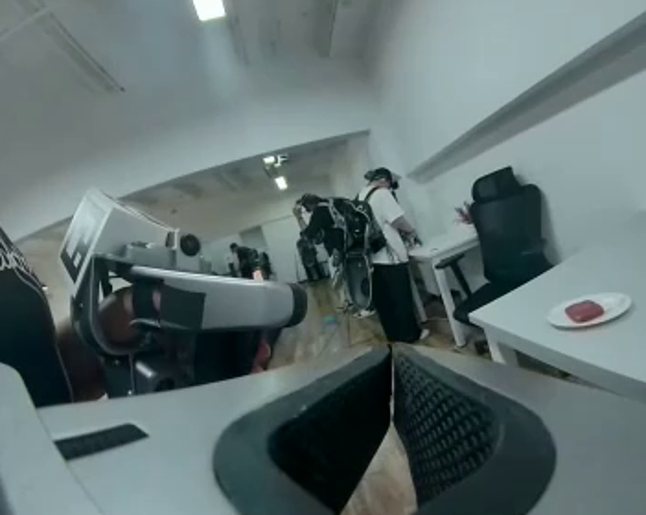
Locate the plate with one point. (x=617, y=304)
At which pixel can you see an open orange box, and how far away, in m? There isn't an open orange box in this view.
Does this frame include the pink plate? no
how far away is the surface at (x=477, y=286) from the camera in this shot about 2.16 m
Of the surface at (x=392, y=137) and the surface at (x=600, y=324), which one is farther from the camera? the surface at (x=392, y=137)
